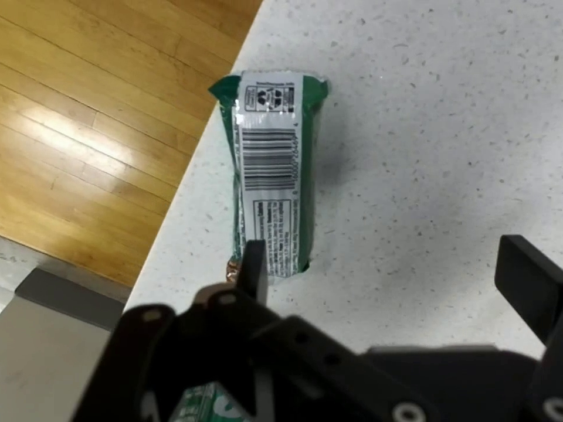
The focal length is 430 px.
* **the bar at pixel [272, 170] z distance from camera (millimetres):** 208
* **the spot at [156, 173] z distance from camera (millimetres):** 1252
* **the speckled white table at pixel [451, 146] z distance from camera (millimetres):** 219
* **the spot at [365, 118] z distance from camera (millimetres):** 215
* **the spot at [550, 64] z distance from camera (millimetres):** 192
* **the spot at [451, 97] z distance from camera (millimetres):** 205
